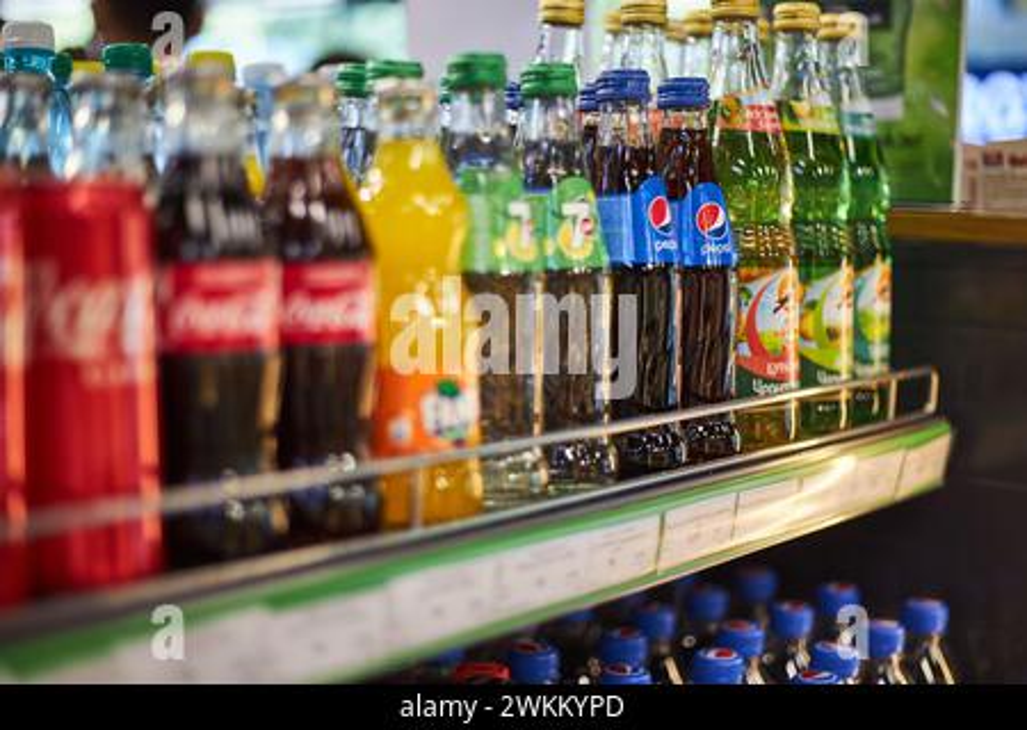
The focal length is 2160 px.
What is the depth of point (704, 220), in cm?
130.3
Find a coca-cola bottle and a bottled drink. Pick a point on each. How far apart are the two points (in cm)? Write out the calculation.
Coca-cola bottle: pixel (217, 322), depth ≈ 99.9 cm
Bottled drink: pixel (92, 345), depth ≈ 95.8 cm
Difference across the image ≈ 5.1 cm
Depth difference = 99.9 - 95.8 = 4.1 cm
Distance = sqrt(difference across the image^2 + depth difference^2) = sqrt(5.1^2 + 4.1^2) = 6.5 cm
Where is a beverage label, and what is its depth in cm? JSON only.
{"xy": [767, 331], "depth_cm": 136.8}
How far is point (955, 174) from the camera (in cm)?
173.5
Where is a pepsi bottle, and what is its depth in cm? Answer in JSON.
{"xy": [640, 274], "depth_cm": 128.1}
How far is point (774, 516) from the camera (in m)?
1.328
